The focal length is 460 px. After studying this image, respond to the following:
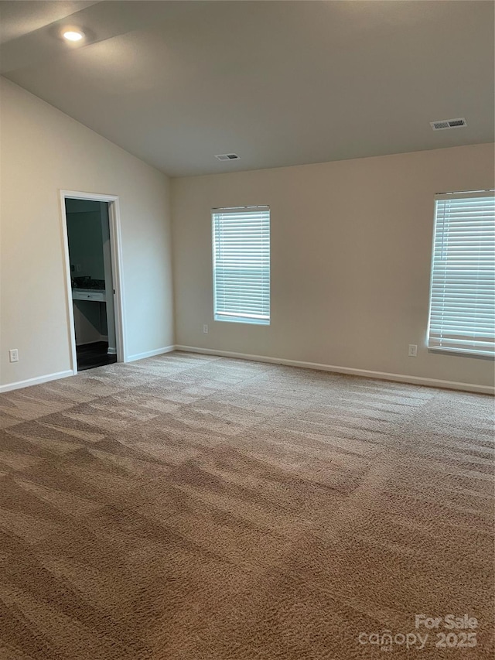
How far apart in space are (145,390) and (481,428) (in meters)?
3.28

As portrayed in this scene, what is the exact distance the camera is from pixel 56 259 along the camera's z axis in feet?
17.2

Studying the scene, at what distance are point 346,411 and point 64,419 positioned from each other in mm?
2572

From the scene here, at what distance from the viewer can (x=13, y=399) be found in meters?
4.69

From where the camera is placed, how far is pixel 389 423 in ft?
13.2

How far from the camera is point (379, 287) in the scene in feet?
17.1

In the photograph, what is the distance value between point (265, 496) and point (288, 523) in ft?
1.01

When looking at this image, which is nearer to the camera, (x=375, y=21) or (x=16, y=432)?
(x=375, y=21)

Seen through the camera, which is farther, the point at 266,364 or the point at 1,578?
the point at 266,364

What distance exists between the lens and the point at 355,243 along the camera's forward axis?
17.4 feet

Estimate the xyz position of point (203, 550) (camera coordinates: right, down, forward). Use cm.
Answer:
(-23, 112, 234)

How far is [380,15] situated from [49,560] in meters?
3.83

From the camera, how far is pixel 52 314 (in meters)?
5.25

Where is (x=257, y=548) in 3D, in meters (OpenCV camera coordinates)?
(0.05, 1.12, 2.35)

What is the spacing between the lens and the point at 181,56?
3854 mm

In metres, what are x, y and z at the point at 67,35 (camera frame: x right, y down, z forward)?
(-1.27, -2.07, 3.24)

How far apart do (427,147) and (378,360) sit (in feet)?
7.66

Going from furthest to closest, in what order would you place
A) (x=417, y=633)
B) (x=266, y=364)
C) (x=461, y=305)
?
1. (x=266, y=364)
2. (x=461, y=305)
3. (x=417, y=633)

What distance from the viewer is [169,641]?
1.80 m

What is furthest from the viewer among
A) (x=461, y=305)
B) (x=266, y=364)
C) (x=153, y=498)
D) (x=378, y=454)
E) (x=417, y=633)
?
(x=266, y=364)

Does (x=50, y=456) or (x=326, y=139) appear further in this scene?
(x=326, y=139)

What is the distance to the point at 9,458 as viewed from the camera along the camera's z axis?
3381 millimetres

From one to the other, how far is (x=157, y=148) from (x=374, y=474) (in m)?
4.63
